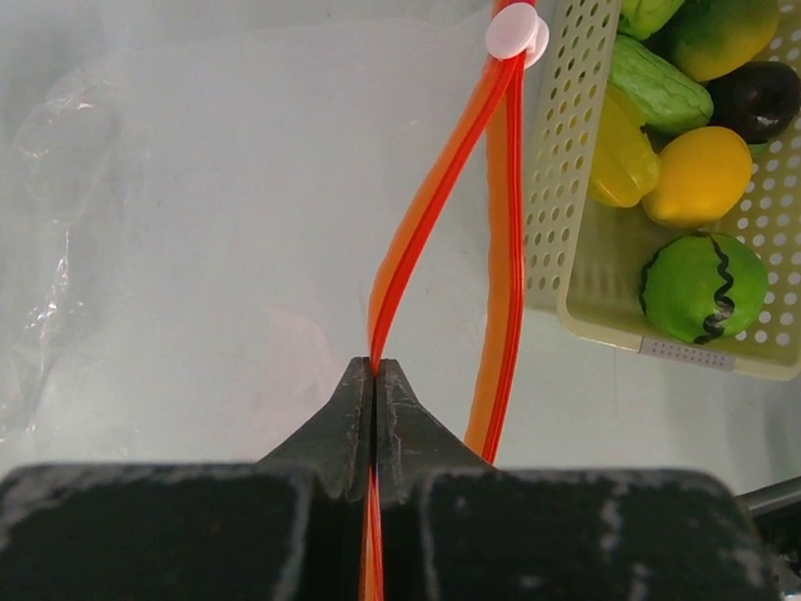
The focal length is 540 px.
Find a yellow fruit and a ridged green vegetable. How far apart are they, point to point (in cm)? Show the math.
Yellow fruit: at (705, 162), depth ≈ 37.0 cm
Ridged green vegetable: at (672, 99), depth ≈ 37.6 cm
Gap in the image plane ≈ 5.0 cm
Depth gap = 37.6 − 37.0 = 0.6 cm
Distance = √(gap in the image plane² + depth gap²) = √(5.0² + 0.6²) = 5.0 cm
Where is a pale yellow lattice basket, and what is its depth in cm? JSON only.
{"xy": [591, 241], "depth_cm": 40.9}
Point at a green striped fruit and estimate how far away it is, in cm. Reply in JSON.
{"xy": [705, 284], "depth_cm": 35.7}
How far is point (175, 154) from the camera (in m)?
0.319
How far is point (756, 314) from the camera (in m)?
0.362
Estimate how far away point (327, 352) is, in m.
0.354
